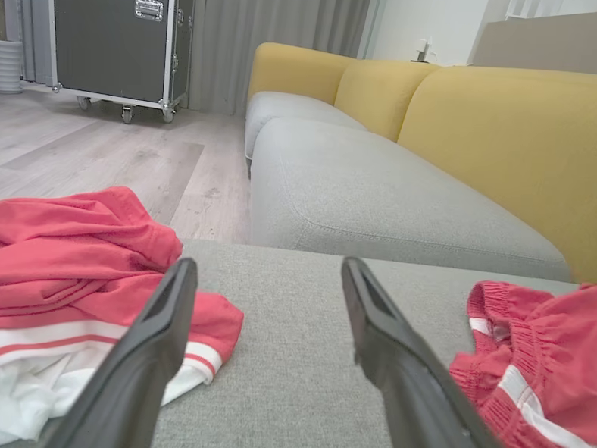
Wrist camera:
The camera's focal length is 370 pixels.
Measure how far the spot at pixel (235, 64) and the spot at pixel (45, 418) are from each other. [millimeters] Return JSON.
Answer: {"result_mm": 3519}
Measure how far the spot at pixel (595, 186) and the spot at pixel (92, 176) are from each other. [millimeters] Return JSON.
Answer: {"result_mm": 1579}
Measure how far the spot at pixel (446, 99) and the spot at pixel (418, 312) are from each other. [millimeters] Return JSON.
Answer: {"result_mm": 1201}
Which of the spot at pixel (418, 312) or the spot at pixel (235, 64) is the shorter distance from the camera? Return JSON.
Answer: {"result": "spot at pixel (418, 312)"}
Estimate the distance from the camera to the spot at pixel (389, 361). [millimeters] Return JSON.
Answer: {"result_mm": 78}
what is distance of the spot at pixel (595, 186) to the camera
[millimeters] Return JSON.
Answer: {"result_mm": 757}
please estimate depth for the spot at pixel (92, 176)
[millimeters] Return JSON.
Answer: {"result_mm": 1445}
Identify the one closer to the camera: the spot at pixel (45, 418) or the spot at pixel (446, 99). Return JSON.
Answer: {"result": "spot at pixel (45, 418)"}
